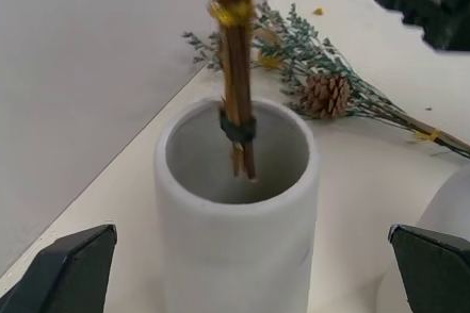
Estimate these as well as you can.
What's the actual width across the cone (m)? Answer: 0.037
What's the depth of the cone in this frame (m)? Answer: 0.330
